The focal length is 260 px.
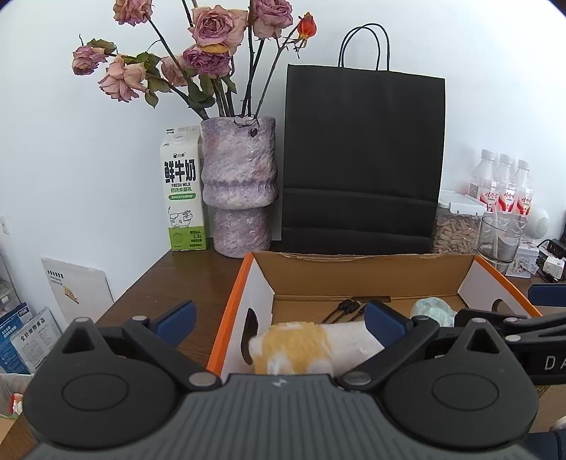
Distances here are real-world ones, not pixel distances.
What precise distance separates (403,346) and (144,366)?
0.077 metres

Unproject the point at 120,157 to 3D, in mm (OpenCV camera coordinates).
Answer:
(-395, -196, 545)

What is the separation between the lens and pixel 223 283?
0.391m

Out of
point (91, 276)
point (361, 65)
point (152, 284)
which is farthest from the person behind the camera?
point (91, 276)

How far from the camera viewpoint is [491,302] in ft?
0.846

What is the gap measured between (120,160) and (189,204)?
276 mm

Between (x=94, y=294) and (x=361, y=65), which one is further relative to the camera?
(x=94, y=294)

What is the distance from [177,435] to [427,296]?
1.262 ft

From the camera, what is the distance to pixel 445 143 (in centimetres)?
43.7

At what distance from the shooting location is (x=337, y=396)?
52 mm

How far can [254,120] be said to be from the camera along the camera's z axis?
36.9 cm

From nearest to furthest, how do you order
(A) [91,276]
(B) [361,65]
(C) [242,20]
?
(C) [242,20], (B) [361,65], (A) [91,276]

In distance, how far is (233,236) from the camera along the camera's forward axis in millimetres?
452

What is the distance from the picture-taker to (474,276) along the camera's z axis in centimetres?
30.5

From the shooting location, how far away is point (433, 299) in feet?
0.801

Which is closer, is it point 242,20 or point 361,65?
point 242,20

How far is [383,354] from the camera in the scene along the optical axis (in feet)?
0.228

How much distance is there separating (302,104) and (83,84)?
24.45 inches

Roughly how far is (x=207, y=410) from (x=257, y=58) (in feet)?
1.296

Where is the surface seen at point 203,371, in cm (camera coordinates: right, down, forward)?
(-2.1, 3.6, 6.2)

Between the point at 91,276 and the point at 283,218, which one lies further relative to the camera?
the point at 91,276

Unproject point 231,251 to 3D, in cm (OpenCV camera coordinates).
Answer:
(-8.7, 2.6, 46.3)

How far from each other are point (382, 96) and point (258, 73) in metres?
0.242
